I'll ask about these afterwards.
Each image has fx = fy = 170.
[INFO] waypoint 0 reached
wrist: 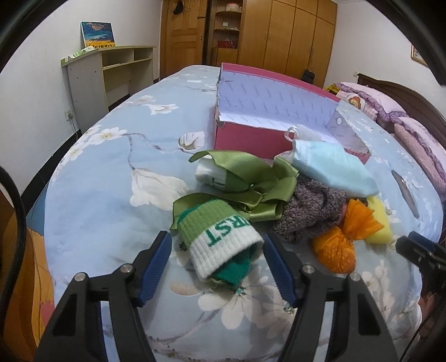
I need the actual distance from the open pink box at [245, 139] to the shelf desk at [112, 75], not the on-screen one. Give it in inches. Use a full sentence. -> The segment joining the open pink box at [245, 139] and the shelf desk at [112, 75] has a length of 75.1 in.
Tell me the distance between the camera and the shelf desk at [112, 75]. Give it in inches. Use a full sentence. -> The camera's distance to the shelf desk at [112, 75] comes out to 48.8 in.
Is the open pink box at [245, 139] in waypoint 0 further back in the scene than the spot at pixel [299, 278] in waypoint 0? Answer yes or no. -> Yes
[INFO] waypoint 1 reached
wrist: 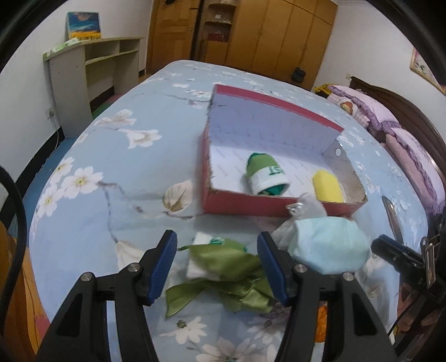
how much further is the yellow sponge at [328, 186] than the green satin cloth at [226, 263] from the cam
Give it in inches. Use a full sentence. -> Subtracting the depth of the green satin cloth at [226, 263] from that of the yellow sponge at [328, 186] gives 4.6 in.
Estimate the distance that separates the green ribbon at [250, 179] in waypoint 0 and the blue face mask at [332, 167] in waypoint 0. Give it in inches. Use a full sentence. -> The actual distance between the green ribbon at [250, 179] in waypoint 0 and the blue face mask at [332, 167] in waypoint 0 is close to 3.2 in.
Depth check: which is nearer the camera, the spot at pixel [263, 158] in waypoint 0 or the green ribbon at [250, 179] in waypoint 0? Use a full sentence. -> Looking at the spot at pixel [263, 158] in waypoint 0 and the green ribbon at [250, 179] in waypoint 0, what sits nearer the lens is the green ribbon at [250, 179] in waypoint 0.
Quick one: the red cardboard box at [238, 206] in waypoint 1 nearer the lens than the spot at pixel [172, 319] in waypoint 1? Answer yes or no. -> No
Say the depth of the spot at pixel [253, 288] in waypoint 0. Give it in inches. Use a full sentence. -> The camera sees the spot at pixel [253, 288] in waypoint 0 at a depth of 4.3 in.
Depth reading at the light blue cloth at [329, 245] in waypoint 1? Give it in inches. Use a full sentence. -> The picture puts the light blue cloth at [329, 245] in waypoint 1 at a depth of 5.1 in.
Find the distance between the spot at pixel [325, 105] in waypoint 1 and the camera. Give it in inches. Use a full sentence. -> The camera depth at the spot at pixel [325, 105] in waypoint 1 is 35.0 in.
